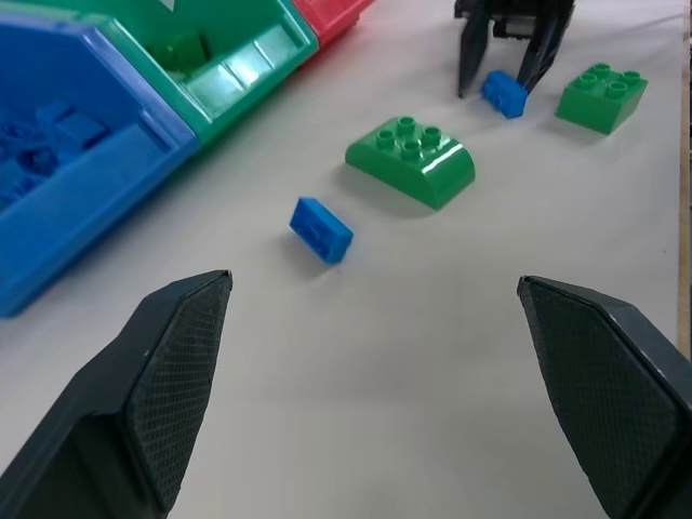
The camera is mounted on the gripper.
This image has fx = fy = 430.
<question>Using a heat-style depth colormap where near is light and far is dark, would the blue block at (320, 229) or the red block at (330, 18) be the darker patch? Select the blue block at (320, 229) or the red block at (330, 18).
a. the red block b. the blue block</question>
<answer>a</answer>
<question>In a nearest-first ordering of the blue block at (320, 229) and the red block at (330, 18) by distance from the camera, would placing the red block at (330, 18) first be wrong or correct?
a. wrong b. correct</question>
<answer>a</answer>
